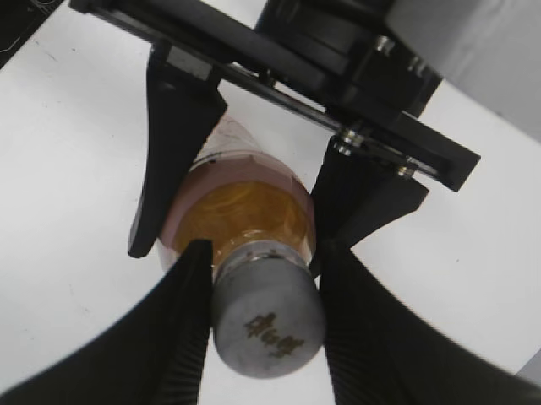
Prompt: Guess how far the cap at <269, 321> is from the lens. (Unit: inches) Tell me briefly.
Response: Estimated at 4.0 inches.

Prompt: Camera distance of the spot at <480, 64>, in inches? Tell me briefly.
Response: Roughly 2.7 inches.

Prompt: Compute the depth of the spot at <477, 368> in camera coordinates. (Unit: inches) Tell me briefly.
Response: About 2.5 inches.

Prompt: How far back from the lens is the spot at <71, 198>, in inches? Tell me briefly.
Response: 12.0 inches or so.

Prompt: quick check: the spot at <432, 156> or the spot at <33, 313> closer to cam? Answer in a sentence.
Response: It's the spot at <432, 156>.

